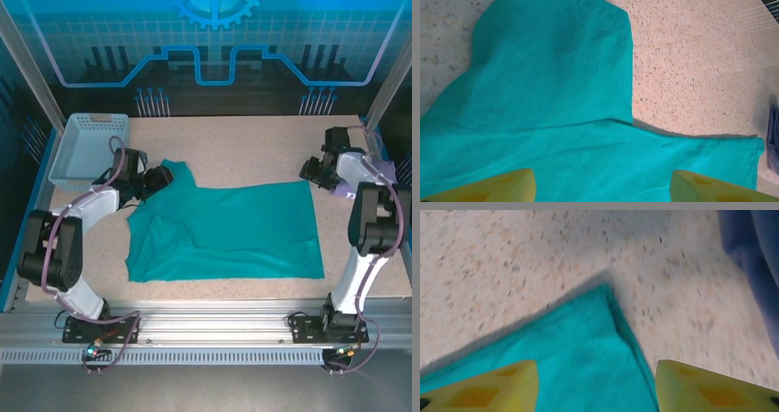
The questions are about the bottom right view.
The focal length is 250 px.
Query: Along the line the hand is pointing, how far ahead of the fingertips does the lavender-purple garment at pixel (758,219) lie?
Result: 0.026 m
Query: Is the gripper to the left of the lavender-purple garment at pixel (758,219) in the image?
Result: yes
